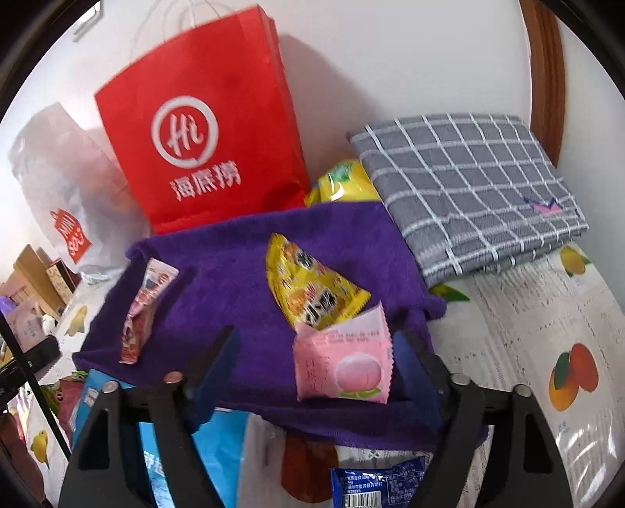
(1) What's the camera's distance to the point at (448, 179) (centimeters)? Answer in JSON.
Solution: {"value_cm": 23.8}
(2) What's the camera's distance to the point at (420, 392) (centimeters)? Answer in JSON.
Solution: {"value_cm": 7.6}
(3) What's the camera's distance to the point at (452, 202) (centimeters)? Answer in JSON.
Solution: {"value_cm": 21.8}
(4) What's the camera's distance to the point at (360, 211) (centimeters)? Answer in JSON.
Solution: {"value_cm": 24.6}
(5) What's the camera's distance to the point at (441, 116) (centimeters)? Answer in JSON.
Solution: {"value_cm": 26.7}
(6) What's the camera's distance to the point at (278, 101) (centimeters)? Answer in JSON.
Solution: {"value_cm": 19.5}
